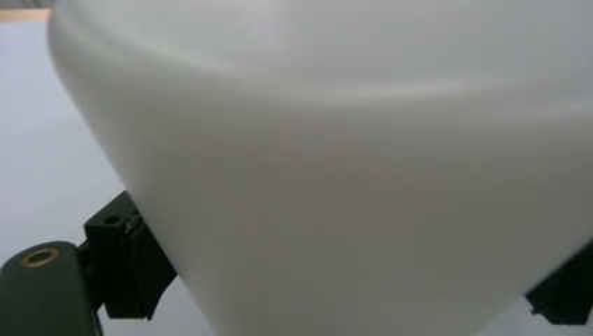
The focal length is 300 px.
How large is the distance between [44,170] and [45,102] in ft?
0.238

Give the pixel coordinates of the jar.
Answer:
(350, 182)

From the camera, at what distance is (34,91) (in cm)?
23.0

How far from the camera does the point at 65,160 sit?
0.189 metres

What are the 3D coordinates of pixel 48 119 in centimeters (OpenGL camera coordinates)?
(-17.4, 3.4, -21.1)

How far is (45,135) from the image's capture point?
201mm

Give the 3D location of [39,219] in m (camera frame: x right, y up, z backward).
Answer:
(-0.136, -0.027, -0.159)

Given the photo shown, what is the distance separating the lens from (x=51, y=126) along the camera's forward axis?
0.207 meters

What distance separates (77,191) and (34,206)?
2.1 centimetres

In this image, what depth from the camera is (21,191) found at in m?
0.169

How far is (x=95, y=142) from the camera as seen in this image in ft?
0.673

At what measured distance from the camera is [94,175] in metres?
0.186

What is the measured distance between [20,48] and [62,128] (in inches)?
5.08

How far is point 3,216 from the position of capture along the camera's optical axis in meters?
0.157
